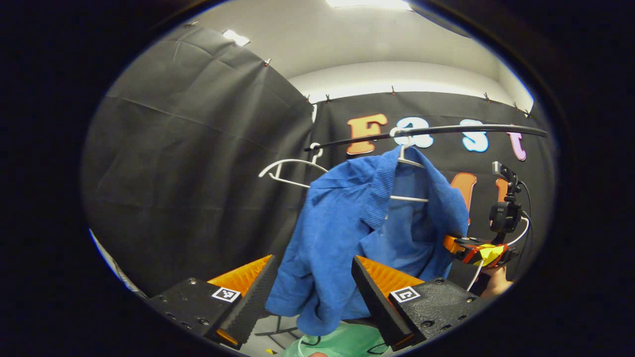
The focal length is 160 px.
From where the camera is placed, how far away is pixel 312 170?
1.128m

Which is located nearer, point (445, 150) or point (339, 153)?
point (445, 150)

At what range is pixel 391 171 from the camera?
278mm

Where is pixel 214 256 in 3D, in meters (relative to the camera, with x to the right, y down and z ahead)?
(-0.465, 0.391, 0.532)

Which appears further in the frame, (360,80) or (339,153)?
(360,80)

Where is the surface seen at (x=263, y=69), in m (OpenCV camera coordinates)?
(-0.328, -0.778, 0.697)

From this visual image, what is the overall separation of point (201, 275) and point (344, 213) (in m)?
0.730

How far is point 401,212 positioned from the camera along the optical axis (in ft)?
1.011

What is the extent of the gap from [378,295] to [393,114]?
3.425 feet

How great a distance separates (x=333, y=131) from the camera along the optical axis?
3.523ft

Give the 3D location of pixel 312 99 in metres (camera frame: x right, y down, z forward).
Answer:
(-0.036, -0.842, 1.278)

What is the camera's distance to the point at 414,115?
2.439 ft

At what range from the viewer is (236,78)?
0.562 meters

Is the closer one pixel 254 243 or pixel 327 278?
pixel 327 278

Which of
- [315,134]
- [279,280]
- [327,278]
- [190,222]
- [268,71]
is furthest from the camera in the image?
[315,134]

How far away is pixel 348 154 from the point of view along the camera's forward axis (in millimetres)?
950

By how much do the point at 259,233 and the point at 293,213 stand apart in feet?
1.049

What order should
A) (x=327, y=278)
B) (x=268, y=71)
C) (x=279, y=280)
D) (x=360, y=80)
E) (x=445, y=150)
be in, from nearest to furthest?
(x=327, y=278)
(x=279, y=280)
(x=445, y=150)
(x=268, y=71)
(x=360, y=80)

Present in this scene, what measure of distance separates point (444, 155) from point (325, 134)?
31.97 inches

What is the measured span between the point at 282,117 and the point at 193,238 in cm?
90.3

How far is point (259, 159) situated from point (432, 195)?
765 millimetres

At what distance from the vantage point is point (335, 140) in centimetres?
104.9

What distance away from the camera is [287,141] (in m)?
0.974
